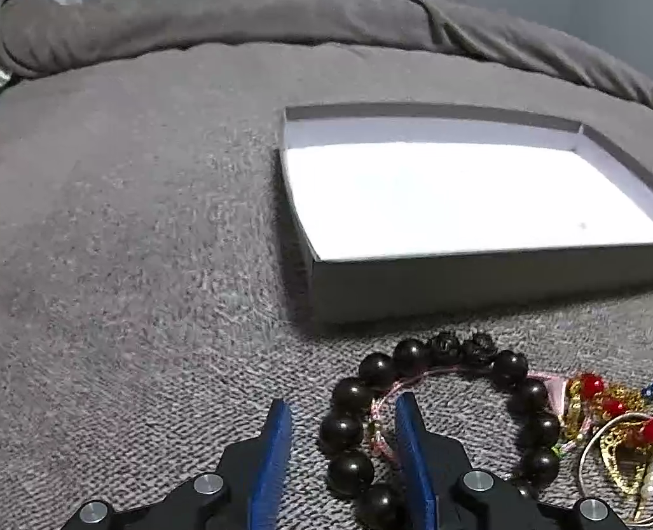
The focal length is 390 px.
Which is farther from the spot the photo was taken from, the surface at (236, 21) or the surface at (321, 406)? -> the surface at (236, 21)
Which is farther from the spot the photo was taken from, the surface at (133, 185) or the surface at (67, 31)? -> the surface at (67, 31)
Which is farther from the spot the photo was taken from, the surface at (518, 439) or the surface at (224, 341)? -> the surface at (224, 341)
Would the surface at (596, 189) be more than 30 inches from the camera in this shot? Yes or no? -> no
